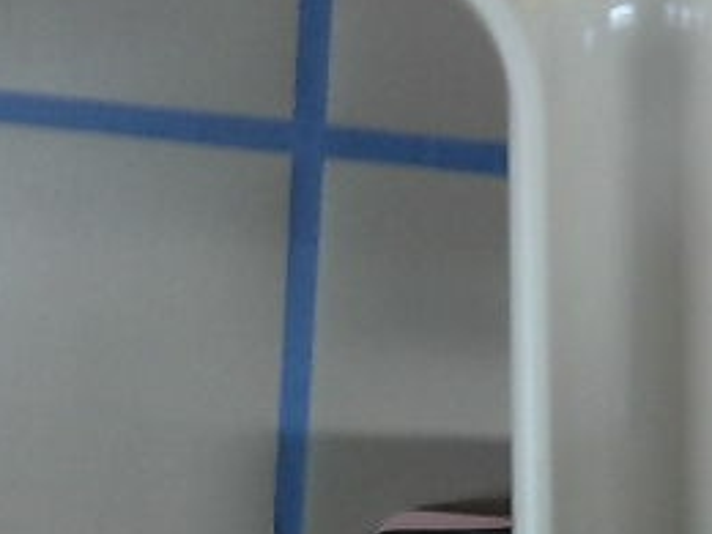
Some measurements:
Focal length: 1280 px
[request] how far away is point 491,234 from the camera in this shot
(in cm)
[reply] The depth of point 491,234 is 39.4 cm.
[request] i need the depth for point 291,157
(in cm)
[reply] Point 291,157 sits 40.5 cm from the camera.
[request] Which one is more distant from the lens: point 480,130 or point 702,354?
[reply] When point 480,130 and point 702,354 are compared by camera distance, the farther is point 480,130.
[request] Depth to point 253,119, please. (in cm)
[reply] In this image, the depth of point 253,119 is roughly 40.6 cm.
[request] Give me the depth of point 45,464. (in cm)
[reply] The z-distance from the camera to point 45,464 is 43.1 cm.
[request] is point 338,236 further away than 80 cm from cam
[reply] No.
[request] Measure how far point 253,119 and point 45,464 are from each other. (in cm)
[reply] The vector from point 253,119 to point 45,464 has a length of 13.2 cm.
